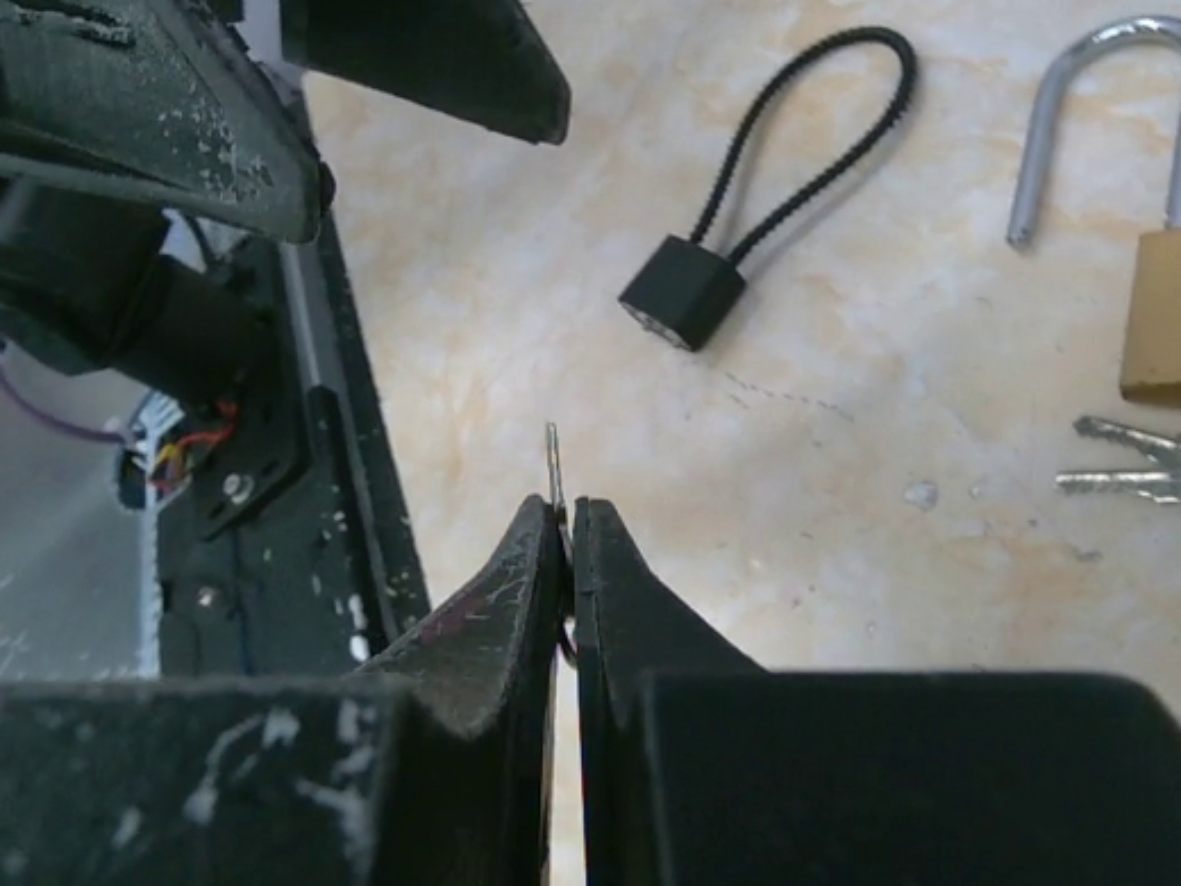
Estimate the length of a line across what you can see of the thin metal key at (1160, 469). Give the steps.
True span ≈ 1.6 cm
Opposite edges: (1154, 500), (1168, 438)
Apparent span = √((1168 - 1154)² + (500 - 438)²) = 64 px
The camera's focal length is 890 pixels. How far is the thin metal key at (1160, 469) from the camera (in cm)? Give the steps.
Depth = focal length · true span / apparent span = 890 · 1.6 / 64 = 22.2 cm
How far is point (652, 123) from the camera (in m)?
0.377
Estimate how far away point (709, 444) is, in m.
0.290
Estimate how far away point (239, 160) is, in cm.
12.3
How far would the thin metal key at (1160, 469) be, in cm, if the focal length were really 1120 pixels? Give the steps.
Depth = focal length · true span / apparent span = 1120 · 1.6 / 64 = 28.0 cm
